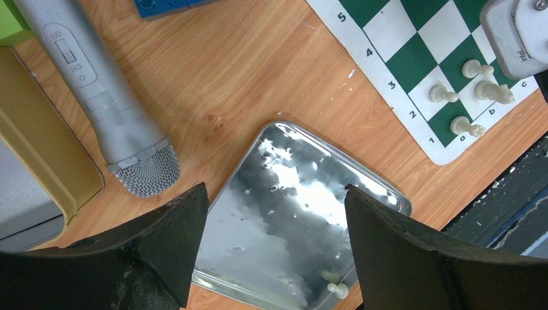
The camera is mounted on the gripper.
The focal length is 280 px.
the shiny silver metal tray seen at (274, 253) lateral offset from the gripper axis (centimetres): 0.3 to the left
the board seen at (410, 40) forward distance from tips along the approach axis (centimetres): 14.6
the shiny silver metal tray seen at (274, 253) along-axis offset from fingertips (centimetres): 2.5
the board side-to-side offset from the gripper axis (centimetres): 11.2 to the right
